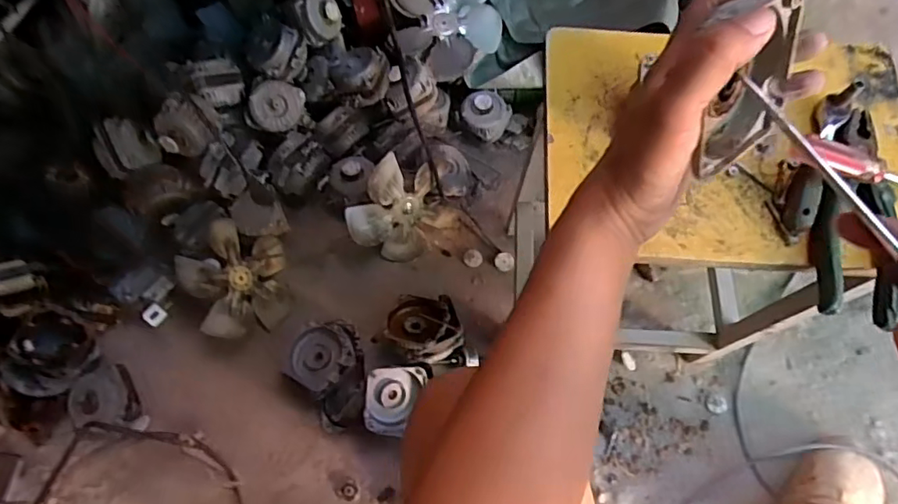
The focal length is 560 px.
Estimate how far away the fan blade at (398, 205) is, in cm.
88.8
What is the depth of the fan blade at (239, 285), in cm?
84.7
